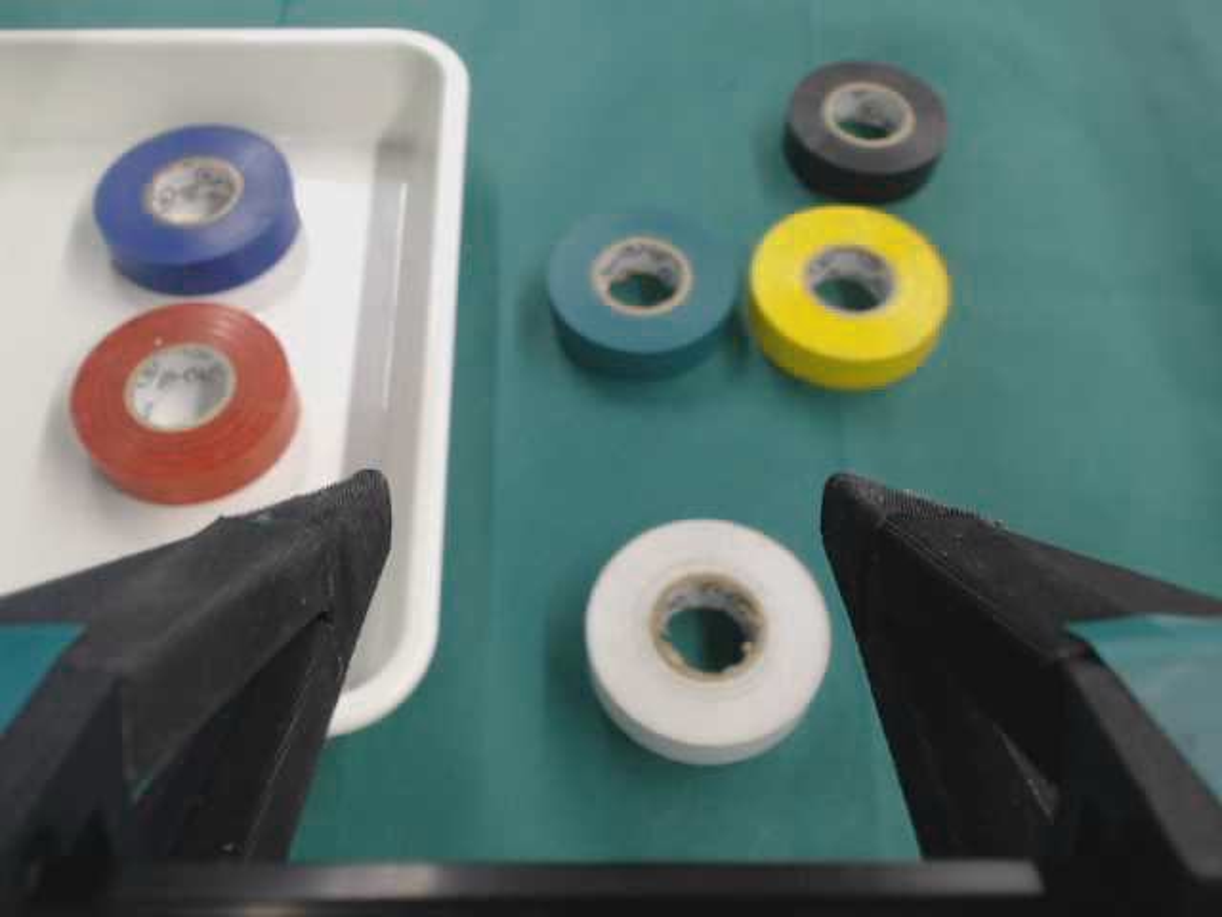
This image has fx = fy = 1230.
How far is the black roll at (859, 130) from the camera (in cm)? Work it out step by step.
Actual span ≈ 6.5 cm
Edge pixels: (786, 122), (944, 141)
Span in the image = √((944 - 786)² + (141 - 122)²) = 159 px
Distance from the camera = focal length · actual span / span in the image = 1230 · 6.5 / 159 = 50.3 cm
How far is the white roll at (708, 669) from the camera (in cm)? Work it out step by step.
Actual span ≈ 8.0 cm
Edge pixels: (708, 520), (708, 763)
Span in the image = 763 - 520 = 243 px
Distance from the camera = focal length · actual span / span in the image = 1230 · 8.0 / 243 = 40.5 cm
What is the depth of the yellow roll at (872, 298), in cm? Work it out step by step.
Actual span ≈ 7.4 cm
Edge pixels: (753, 298), (949, 298)
Span in the image = 949 - 753 = 196 px
Distance from the camera = focal length · actual span / span in the image = 1230 · 7.4 / 196 = 46.4 cm
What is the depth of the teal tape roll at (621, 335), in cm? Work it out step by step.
Actual span ≈ 6.9 cm
Edge pixels: (550, 293), (734, 293)
Span in the image = 734 - 550 = 184 px
Distance from the camera = focal length · actual span / span in the image = 1230 · 6.9 / 184 = 46.1 cm
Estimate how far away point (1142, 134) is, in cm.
54.0
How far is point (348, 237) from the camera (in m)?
0.50
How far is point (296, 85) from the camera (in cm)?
50.7
